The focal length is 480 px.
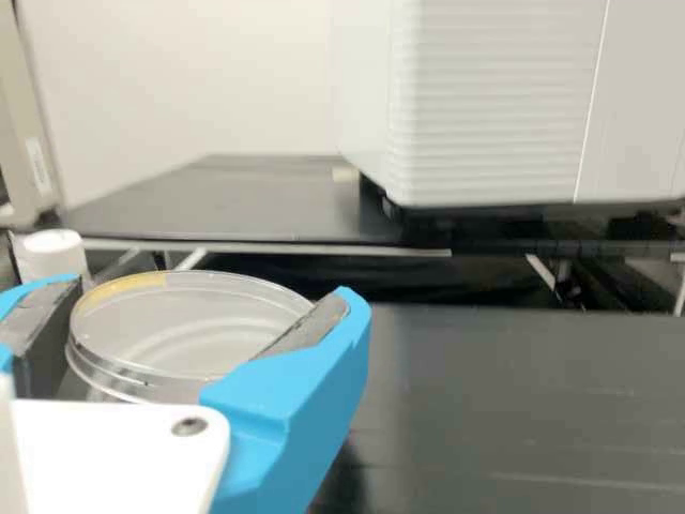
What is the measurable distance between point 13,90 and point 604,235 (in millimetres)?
498

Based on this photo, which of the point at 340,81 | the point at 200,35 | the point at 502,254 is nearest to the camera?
the point at 502,254

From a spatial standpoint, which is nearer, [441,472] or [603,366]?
[441,472]

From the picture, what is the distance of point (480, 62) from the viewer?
298 mm

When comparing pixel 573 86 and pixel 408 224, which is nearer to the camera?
pixel 573 86

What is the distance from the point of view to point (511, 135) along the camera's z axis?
317 millimetres

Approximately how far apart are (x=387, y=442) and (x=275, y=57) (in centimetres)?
86.5

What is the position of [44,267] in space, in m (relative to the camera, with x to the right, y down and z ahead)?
(-0.222, 0.008, 0.362)

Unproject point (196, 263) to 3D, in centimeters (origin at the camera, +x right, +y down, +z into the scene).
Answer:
(-22.4, 1.2, 74.4)

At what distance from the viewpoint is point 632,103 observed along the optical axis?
0.312m

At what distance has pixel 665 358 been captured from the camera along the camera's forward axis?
0.726 ft

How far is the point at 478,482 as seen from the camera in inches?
6.12

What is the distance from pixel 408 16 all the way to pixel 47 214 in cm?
37.7

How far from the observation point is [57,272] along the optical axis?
367 mm

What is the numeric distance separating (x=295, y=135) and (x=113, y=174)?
39.3 cm

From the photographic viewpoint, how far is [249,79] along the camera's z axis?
0.922m

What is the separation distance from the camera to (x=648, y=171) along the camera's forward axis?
33.2cm
